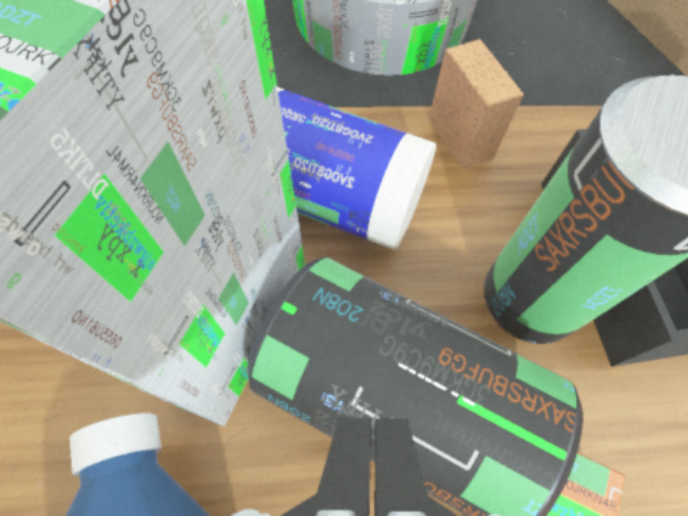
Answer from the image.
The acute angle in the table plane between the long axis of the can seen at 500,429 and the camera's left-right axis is 29°.
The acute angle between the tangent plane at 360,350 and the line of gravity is 82°.
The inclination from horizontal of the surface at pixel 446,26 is 87°.
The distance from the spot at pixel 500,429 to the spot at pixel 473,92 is 0.171 meters.
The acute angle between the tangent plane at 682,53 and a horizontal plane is 90°.
